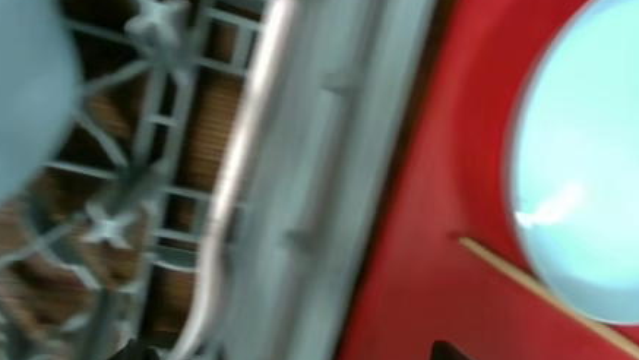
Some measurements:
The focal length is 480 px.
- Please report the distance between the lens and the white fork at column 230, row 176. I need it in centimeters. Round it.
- around 20 cm
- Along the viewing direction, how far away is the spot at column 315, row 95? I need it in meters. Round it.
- around 0.16 m
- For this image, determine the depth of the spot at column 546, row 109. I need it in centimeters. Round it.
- around 25 cm
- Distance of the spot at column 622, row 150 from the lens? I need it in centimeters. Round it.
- around 27 cm
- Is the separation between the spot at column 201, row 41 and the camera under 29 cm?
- yes
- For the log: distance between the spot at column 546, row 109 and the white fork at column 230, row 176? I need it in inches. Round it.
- around 6 in
